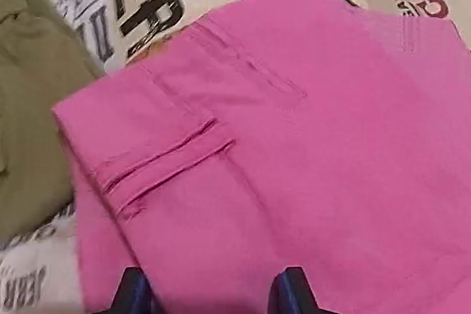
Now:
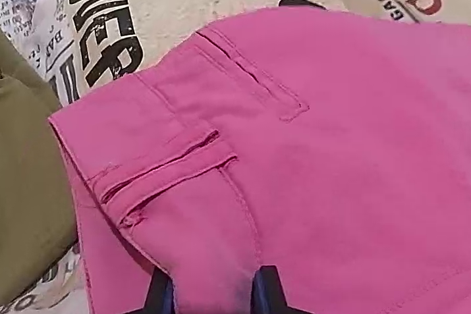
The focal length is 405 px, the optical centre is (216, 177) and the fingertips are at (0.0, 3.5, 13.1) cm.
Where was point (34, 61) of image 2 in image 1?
[62, 8]
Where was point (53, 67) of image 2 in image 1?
[82, 16]
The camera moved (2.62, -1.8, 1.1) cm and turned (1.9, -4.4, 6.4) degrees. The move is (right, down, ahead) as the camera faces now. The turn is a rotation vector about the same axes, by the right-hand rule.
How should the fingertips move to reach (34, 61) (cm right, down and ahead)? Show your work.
Match in image 1: (62, 8)
Lens distortion: significant, but it mostly cancels in the depth
Without the rotation = (62, 8) rotated by (-1.9, 4.4, -6.4) degrees = (82, 44)
Disparity in x = 82 − 34 = 48 px
Pixels from centre = 82 − 216 = -134 px
Depth = (focal length × move right − pixels from centre × move ahead) / disparity = (405 × 2.62 − (-134) × 1.1) / 48 = (1061.1 − (-147.4)) / 48 = 1208.5 / 48 = 25.2 cm
Right of the camera ≈ -12.6 cm
Down from the camera ≈ -8.0 cm
Offset = (right, down, depth) − fingertips = (-12.6, -8.0, 25.2) − (0.0, 3.5, 13.1) = (-12.6, -11.5, 12.1) cm
If I closed now, would that point be between the fingertips? no
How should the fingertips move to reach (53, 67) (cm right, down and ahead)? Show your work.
Match in image 1: (82, 16)
Lens distortion: significant, but it mostly cancels in the depth
Without the rotation = (82, 16) rotated by (-1.9, 4.4, -6.4) degrees = (101, 48)
Disparity in x = 101 − 53 = 48 px
Pixels from centre = 101 − 216 = -115 px
Depth = (focal length × move right − pixels from centre × move ahead) / disparity = (405 × 2.62 − (-115) × 1.1) / 48 = (1061.1 − (-126.5)) / 48 = 1187.6 / 48 = 24.7 cm
Right of the camera ≈ -10.9 cm
Down from the camera ≈ -7.3 cm
Offset = (right, down, depth) − fingertips = (-10.9, -7.3, 24.7) − (0.0, 3.5, 13.1) = (-10.9, -10.8, 11.6) cm
If I closed now, would that point be between the fingertips? no
